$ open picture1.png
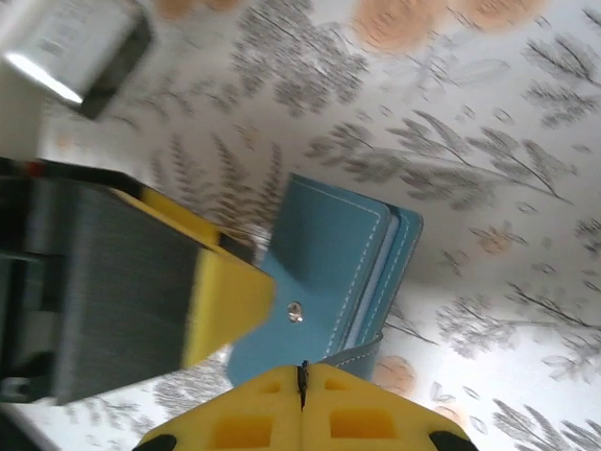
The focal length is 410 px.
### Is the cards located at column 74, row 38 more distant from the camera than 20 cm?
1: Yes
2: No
2

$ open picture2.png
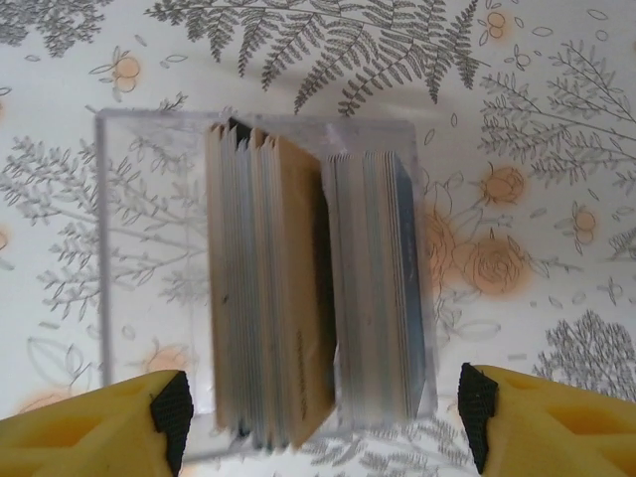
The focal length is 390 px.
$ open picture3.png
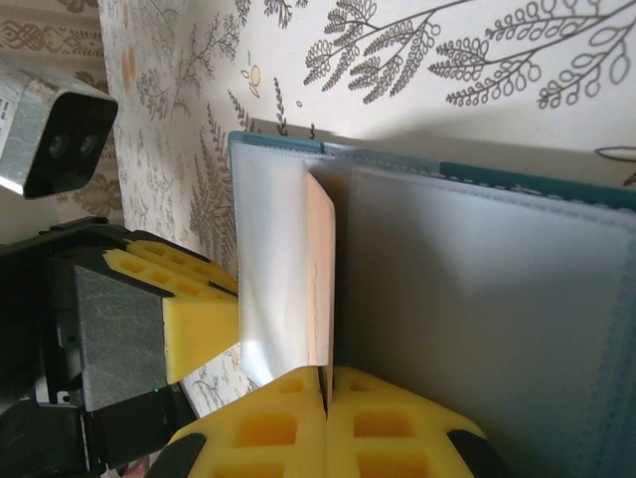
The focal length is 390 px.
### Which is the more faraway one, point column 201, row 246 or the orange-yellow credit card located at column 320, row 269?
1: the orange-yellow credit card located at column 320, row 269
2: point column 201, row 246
2

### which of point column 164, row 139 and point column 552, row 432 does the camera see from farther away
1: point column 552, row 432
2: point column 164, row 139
2

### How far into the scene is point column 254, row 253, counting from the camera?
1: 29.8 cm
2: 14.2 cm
2

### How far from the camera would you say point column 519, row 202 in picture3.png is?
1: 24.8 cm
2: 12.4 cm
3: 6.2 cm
3

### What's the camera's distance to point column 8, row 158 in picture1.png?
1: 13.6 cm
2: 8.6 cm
1

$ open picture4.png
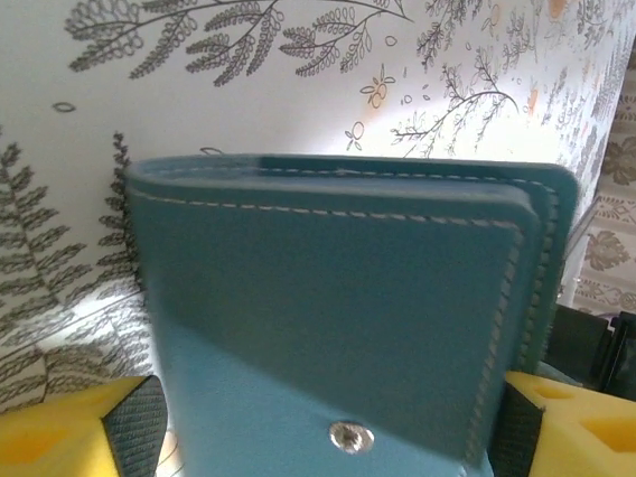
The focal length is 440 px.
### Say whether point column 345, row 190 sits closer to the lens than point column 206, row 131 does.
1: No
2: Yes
2

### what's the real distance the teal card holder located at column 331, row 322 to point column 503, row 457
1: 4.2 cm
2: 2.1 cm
1

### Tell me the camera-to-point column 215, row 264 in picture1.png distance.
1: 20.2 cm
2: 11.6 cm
2

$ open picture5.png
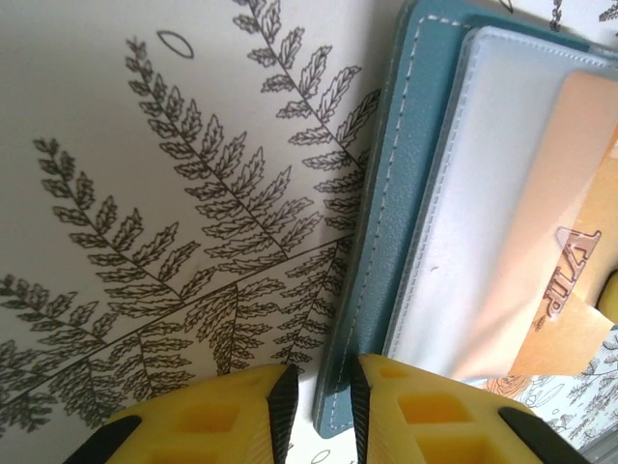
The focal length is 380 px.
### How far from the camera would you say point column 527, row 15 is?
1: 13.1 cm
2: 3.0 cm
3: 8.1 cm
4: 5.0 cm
3

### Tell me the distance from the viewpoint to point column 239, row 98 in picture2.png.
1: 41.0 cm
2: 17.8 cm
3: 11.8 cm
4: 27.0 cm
2

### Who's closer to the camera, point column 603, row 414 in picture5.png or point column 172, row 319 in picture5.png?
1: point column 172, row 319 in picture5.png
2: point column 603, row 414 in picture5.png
1

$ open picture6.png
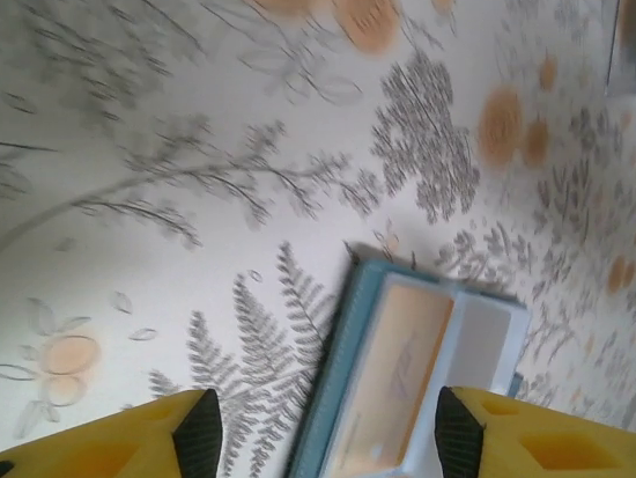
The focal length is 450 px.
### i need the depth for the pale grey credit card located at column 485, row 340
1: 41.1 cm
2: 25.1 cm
2

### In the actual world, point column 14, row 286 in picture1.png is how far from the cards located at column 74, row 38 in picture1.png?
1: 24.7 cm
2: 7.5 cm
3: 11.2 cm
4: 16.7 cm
2

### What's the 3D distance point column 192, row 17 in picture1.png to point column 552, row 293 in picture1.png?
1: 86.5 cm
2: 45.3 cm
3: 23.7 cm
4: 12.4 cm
3

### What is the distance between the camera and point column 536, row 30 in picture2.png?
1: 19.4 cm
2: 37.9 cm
1

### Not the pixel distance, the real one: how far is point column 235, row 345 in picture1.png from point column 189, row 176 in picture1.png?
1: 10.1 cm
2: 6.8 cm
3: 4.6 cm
1

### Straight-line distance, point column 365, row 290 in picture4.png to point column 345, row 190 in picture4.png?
1.8 cm

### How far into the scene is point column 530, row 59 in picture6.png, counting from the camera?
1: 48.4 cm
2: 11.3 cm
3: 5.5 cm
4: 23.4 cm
4

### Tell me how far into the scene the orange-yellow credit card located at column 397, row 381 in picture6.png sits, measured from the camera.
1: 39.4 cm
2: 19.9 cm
2

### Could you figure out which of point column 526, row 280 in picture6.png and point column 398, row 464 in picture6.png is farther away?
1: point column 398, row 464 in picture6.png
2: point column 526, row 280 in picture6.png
2

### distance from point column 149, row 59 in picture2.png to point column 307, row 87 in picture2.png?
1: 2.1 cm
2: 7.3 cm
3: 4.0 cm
2

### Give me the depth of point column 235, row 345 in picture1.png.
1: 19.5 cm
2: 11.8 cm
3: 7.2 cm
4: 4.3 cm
1

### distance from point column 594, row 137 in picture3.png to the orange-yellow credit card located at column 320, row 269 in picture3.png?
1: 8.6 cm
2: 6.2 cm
2

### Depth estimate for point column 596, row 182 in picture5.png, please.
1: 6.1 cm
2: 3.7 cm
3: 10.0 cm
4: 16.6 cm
3

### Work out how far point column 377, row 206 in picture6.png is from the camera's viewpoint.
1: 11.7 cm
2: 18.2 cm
2

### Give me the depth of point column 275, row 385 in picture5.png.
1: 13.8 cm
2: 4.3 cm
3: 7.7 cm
3

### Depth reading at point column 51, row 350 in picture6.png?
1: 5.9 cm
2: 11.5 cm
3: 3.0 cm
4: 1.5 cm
2

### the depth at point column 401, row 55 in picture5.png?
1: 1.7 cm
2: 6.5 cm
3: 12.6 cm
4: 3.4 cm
2

